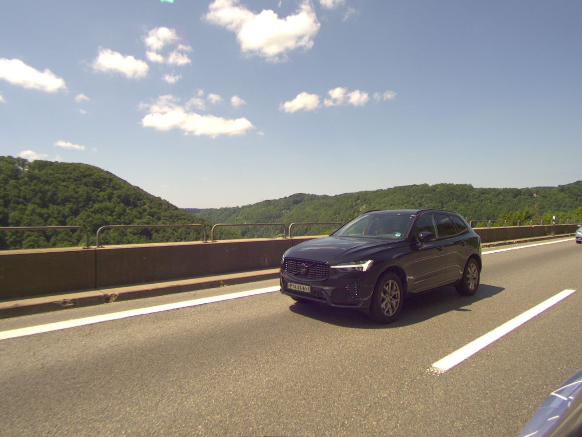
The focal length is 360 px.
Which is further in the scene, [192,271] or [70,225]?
[192,271]

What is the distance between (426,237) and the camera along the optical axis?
5.96m

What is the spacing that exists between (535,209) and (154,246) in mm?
46209

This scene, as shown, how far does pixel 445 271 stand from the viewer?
20.8ft

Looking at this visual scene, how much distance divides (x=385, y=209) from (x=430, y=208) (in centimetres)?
82

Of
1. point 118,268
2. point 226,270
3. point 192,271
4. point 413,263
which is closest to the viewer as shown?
point 413,263

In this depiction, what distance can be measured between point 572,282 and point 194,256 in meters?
8.47

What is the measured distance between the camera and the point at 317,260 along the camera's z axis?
5.46m

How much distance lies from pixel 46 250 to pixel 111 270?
1124 millimetres

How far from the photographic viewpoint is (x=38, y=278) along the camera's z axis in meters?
5.83

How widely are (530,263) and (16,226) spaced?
534 inches

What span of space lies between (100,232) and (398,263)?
5359 mm

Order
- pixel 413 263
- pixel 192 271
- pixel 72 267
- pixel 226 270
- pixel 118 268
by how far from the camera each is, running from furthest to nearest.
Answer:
pixel 226 270
pixel 192 271
pixel 118 268
pixel 72 267
pixel 413 263

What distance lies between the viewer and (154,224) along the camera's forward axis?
24.3 ft

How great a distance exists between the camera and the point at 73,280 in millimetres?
6180

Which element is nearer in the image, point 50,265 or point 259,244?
point 50,265

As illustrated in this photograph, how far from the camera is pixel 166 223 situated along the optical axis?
7580 mm

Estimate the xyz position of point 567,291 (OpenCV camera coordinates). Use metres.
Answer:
(5.48, 1.39, 7.48)

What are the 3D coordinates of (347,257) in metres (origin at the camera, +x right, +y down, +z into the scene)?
(0.80, 0.54, 5.20)

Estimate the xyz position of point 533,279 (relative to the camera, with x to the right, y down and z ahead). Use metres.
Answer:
(5.63, 1.37, 8.75)

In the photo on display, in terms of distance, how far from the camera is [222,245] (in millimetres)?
8338

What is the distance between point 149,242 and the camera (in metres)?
7.50

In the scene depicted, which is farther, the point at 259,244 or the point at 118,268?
the point at 259,244
